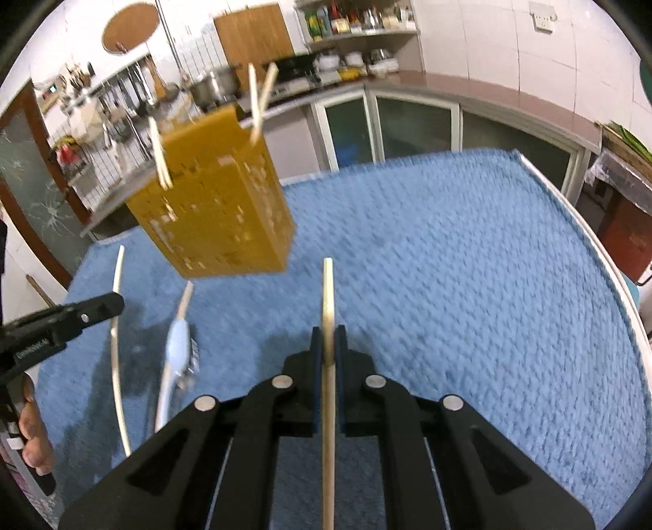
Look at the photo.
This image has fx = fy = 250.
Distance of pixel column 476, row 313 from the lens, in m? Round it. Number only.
0.19
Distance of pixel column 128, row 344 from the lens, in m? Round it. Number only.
0.24
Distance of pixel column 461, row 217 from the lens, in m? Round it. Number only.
0.26
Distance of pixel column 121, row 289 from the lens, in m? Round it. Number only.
0.32
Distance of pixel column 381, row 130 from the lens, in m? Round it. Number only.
1.19
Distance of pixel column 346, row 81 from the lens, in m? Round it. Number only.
1.09
